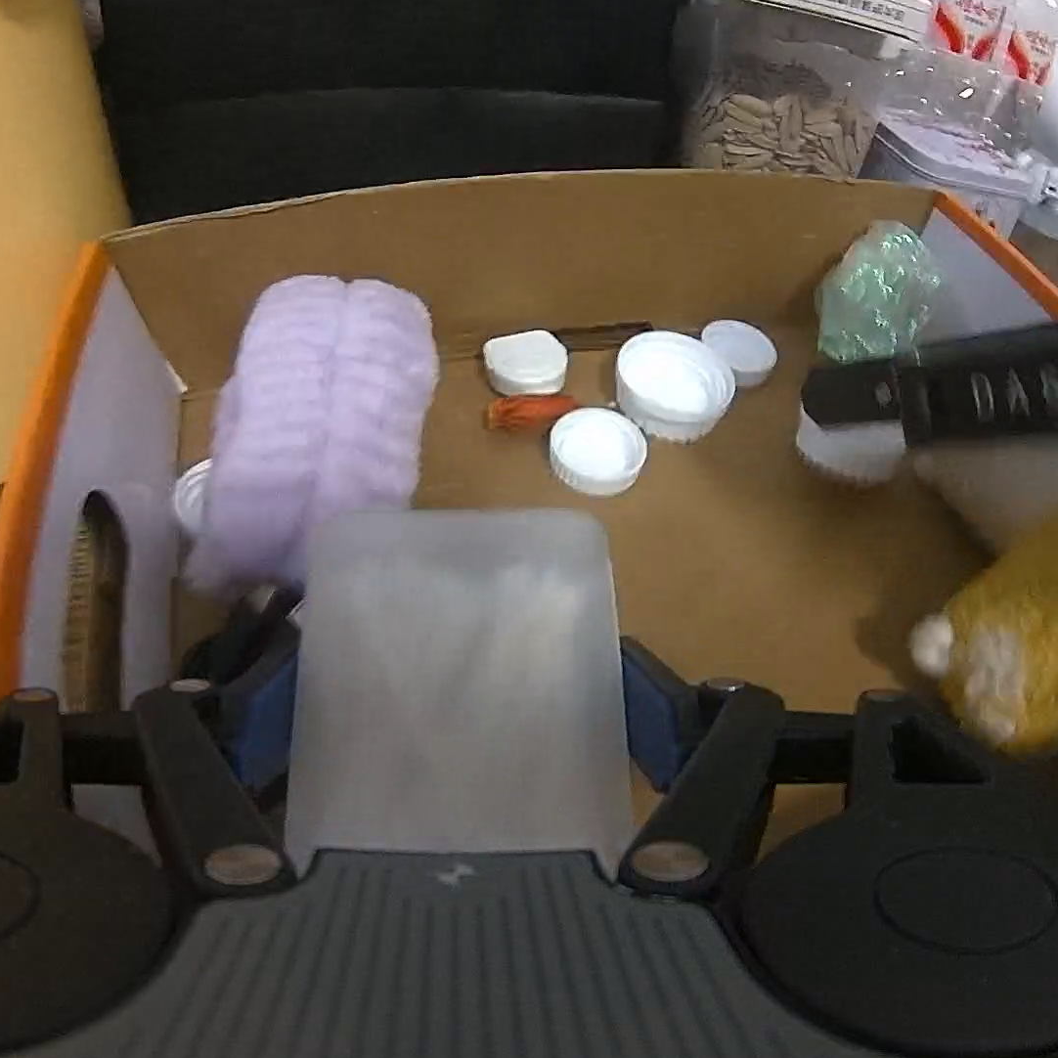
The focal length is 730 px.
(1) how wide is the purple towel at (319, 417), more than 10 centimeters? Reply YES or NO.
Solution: NO.
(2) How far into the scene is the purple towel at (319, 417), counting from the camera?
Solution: 0.175 meters.
